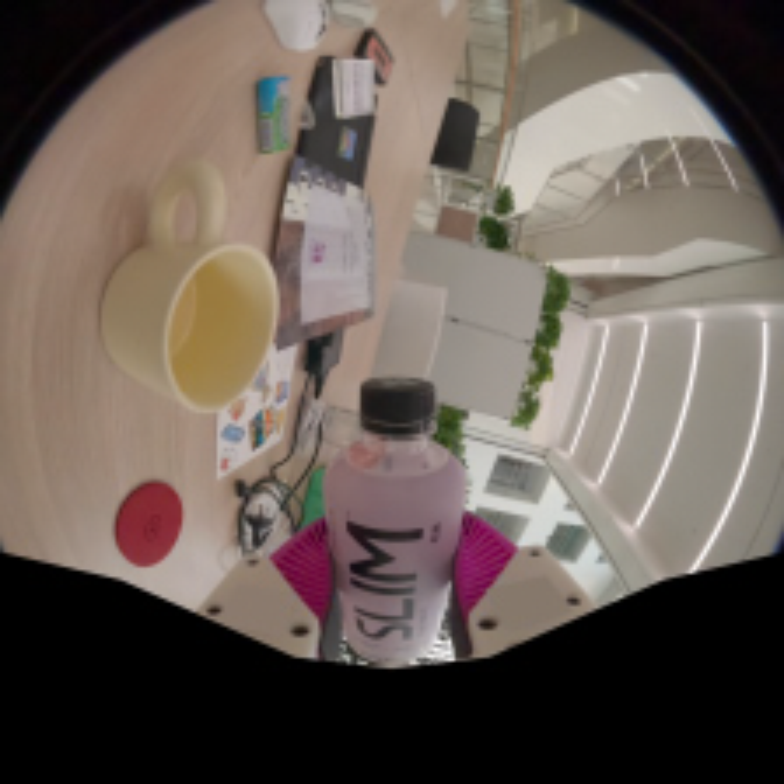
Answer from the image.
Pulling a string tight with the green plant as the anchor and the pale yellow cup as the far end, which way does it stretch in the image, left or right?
left

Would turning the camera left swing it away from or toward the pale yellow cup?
toward

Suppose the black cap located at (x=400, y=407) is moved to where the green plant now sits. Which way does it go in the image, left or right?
right

